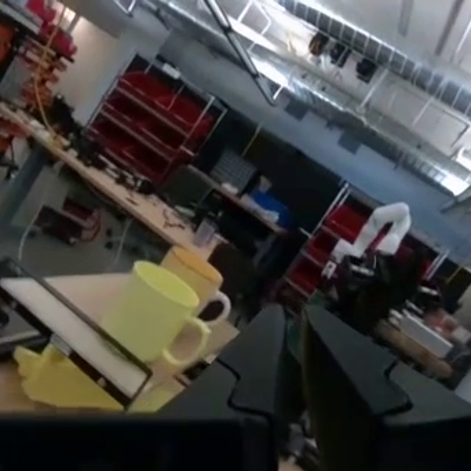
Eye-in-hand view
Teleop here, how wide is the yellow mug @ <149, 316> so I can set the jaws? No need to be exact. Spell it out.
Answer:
one hundred ten millimetres
